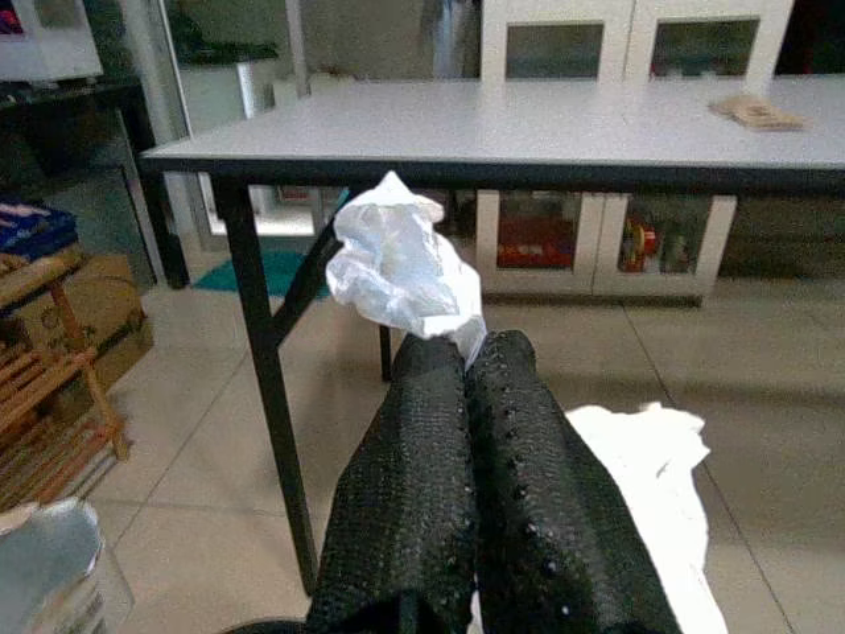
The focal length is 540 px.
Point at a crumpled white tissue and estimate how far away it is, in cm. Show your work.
Position in the image: (396, 270)
Edges: (335, 223), (481, 293)
Size in the image = sqrt((481 - 335)^2 + (293 - 223)^2) = 162 px
True size ≈ 3.0 cm
Distance = focal length * true size / size in the image = 540 * 3.0 / 162 = 10.0 cm
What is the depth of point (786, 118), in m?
0.589
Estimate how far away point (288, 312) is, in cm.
74.1
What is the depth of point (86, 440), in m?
1.135
